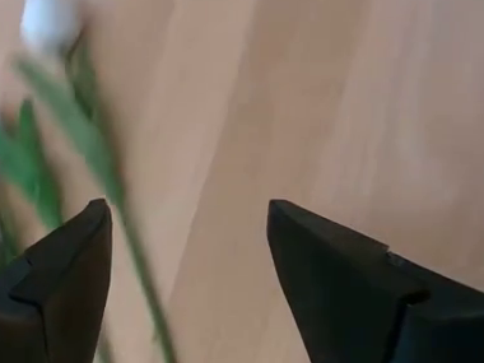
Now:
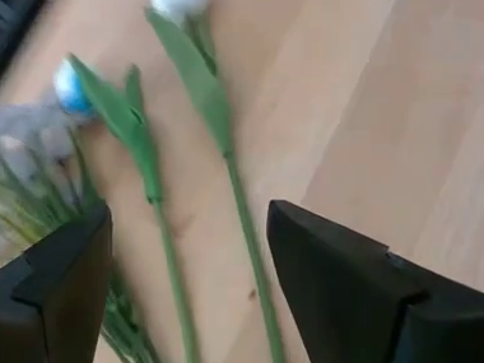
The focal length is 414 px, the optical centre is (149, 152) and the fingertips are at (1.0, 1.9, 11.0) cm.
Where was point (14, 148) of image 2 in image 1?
out of view
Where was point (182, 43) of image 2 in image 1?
[57, 90]
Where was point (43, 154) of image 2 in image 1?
out of view
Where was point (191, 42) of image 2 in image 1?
[67, 83]
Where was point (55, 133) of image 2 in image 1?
out of view
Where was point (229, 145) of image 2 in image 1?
[118, 188]
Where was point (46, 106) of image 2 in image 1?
out of view
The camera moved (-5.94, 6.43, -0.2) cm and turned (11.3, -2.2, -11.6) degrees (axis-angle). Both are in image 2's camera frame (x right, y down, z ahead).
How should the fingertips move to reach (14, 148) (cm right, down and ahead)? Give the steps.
Same point in image 1: out of view, so can't triangulate
Depth by eye ≈ 27.4 cm
Right of the camera = (x - centre x) * depth / focal length = (14 - 149) * 27.4 / 414 = -8.9 cm
Down from the camera = (y - centre y) * depth / focal length = (148 - 152) * 27.4 / 414 = -0.3 cm
From the fingertips = (right, down, depth) - fingertips = (-8.9, -0.3, 27.4) - (1.0, 1.9, 11.0) = (-9.9, -2.2, 16.4) cm
Between the fingers? no
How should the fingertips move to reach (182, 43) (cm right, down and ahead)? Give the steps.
Same point in image 1: (57, 90)
Lens distortion: small
With the camera's turn undone = (57, 90) rotated by (-11.3, 2.2, 11.6) degrees = (80, 156)
Parallax in y = 156 - 43 = 113 px
Pixels from centre = 156 - 152 = 4 px
Depth = (focal length * move down - pixels from centre * move ahead) / parallax = (414 * 6.43 - 4 * (-0.2)) / 113 = (2662.02 - (-0.8)) / 113 = 2662.82 / 113 = 23.6 cm
Right of the camera = (x - centre x) * depth / focal length = (182 - 149) * 23.6 / 414 = 1.9 cm
Down from the camera = (y - centre y) * depth / focal length = (43 - 152) * 23.6 / 414 = -6.2 cm
From the fingertips = (right, down, depth) - fingertips = (1.9, -6.2, 23.6) - (1.0, 1.9, 11.0) = (0.9, -8.1, 12.6) cm
Between the fingers? no
